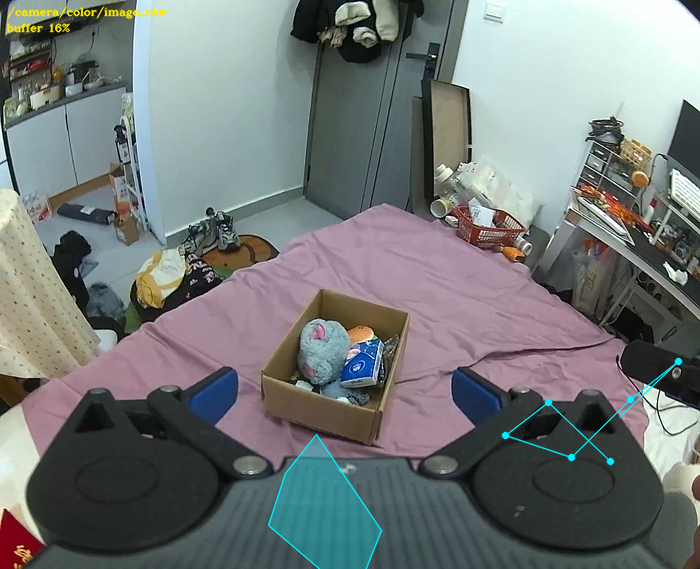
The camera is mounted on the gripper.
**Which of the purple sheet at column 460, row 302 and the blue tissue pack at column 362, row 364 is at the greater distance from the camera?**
The purple sheet is farther.

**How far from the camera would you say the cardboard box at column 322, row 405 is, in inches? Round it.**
It's 14 inches away.

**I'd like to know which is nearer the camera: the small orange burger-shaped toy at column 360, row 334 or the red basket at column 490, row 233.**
Looks like the small orange burger-shaped toy.

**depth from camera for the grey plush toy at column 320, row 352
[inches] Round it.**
Roughly 18 inches.

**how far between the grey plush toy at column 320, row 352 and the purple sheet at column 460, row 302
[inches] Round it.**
Roughly 14 inches.

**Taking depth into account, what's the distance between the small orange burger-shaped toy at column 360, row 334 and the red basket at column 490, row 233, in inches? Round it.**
My estimate is 22 inches.

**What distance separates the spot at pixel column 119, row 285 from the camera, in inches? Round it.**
Estimated at 46 inches.

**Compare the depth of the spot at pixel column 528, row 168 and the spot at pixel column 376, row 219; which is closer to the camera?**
The closer one is the spot at pixel column 376, row 219.

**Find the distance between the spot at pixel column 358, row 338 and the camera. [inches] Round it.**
19 inches.

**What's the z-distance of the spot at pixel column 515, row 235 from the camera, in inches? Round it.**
Estimated at 34 inches.

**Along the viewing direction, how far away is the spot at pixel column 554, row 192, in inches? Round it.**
I'd estimate 39 inches.

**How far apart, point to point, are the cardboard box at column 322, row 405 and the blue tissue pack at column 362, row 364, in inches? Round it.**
Roughly 4 inches.

